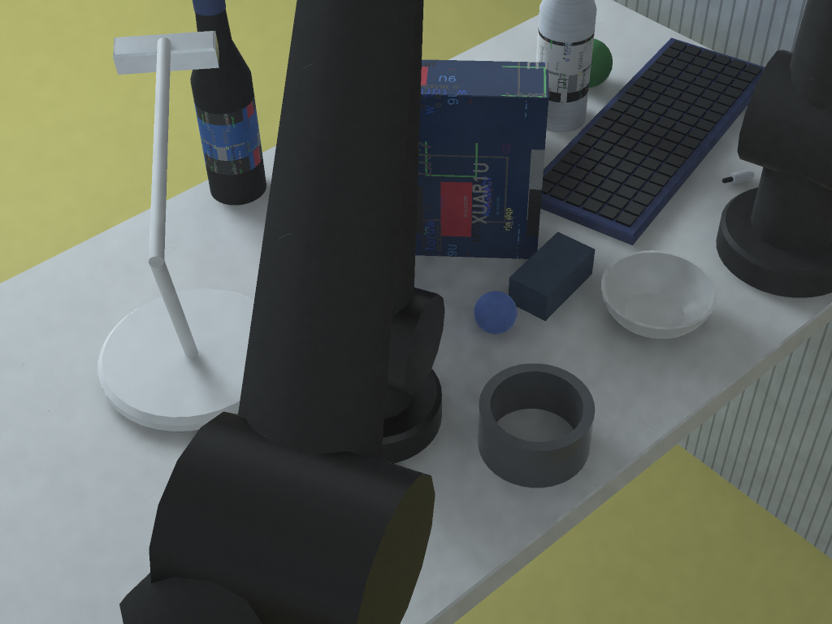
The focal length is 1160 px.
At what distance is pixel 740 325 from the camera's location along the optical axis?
1.07 meters

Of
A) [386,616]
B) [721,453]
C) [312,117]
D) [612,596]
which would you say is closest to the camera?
[386,616]

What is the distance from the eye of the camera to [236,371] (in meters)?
1.02

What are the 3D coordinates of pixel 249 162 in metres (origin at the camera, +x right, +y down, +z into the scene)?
(-0.170, -0.153, 1.183)

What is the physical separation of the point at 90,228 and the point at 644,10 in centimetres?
128.6

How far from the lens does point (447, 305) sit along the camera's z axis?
110.0 cm

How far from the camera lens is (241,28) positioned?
2882mm

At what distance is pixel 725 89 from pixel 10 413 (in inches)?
33.37

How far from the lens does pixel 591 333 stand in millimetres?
1070

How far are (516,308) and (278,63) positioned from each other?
185.3 cm

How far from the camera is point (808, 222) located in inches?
41.92

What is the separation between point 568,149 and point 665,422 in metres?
0.38

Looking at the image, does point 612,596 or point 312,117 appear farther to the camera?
point 612,596

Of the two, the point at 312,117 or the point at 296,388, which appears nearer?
the point at 296,388

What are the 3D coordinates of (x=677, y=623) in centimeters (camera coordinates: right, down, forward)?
(38.0, 45.4, 168.3)

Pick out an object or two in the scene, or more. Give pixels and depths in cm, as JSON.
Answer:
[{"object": "bowl", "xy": [658, 293], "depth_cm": 110.0}, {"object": "box", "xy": [481, 158], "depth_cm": 106.1}]

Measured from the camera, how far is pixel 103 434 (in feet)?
3.26

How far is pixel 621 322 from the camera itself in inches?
41.15
